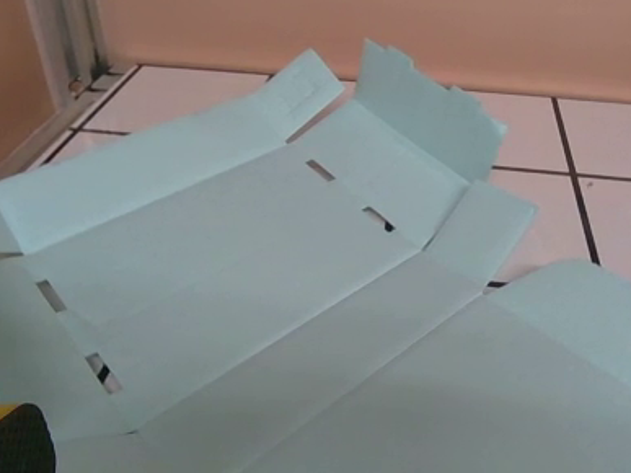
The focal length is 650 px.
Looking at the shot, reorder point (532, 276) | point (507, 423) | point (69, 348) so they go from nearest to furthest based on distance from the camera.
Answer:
1. point (507, 423)
2. point (69, 348)
3. point (532, 276)

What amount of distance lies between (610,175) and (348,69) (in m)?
0.21

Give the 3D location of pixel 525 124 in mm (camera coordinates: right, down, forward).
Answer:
(135, -72, 404)

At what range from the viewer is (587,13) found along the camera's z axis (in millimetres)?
431

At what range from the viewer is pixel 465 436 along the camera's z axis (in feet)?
0.75

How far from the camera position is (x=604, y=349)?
0.25 metres

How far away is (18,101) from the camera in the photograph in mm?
455

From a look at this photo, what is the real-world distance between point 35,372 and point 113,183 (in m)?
0.10

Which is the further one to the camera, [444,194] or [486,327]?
[444,194]

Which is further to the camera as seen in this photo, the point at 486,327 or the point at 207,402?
the point at 486,327

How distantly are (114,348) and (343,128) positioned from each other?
0.17 metres

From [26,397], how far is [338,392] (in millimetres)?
114

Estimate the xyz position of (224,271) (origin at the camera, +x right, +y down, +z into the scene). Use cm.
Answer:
(-4.1, 1.6, 29.8)

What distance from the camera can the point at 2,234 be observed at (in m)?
0.29

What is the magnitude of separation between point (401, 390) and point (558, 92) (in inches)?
12.60

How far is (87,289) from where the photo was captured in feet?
0.94

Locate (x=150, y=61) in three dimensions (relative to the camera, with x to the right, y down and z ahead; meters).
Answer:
(-0.132, -0.141, 0.519)

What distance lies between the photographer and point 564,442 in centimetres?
22.4

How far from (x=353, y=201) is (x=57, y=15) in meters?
0.29

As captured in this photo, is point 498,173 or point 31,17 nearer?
point 498,173

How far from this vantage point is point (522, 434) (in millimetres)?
227

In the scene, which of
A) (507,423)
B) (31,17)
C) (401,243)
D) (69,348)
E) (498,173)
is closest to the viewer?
(507,423)

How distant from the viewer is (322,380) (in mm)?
248
